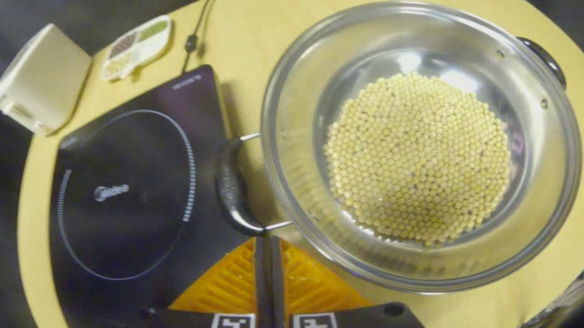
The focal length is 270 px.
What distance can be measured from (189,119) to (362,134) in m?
0.160

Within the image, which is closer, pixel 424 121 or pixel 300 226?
pixel 300 226

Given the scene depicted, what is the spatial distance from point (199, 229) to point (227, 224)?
0.022 meters

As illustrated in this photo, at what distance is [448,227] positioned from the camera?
0.184 m

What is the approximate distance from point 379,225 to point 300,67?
163mm

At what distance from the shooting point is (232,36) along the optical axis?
1.121ft

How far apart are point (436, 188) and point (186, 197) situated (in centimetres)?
20.7

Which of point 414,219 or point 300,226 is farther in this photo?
point 414,219

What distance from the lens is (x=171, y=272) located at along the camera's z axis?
165 mm

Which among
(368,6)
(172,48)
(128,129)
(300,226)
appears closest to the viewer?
(300,226)

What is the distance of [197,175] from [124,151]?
0.091 metres

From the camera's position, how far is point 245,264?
0.384 ft

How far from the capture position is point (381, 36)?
0.702 ft

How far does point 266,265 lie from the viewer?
11.9 centimetres

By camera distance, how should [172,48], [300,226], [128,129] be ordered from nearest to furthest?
[300,226], [128,129], [172,48]

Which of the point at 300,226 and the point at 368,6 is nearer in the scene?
the point at 300,226

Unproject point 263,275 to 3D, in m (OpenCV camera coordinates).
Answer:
(-0.011, 0.058, 0.108)

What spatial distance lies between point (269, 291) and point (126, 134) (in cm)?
21.9

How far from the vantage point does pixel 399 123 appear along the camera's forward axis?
0.231 meters

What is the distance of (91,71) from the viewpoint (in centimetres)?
38.5

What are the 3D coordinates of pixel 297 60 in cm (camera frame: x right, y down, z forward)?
(0.6, -9.9, 20.4)

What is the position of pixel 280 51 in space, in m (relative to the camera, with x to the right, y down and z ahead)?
(-0.012, -0.165, 0.308)

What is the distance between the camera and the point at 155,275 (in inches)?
6.47
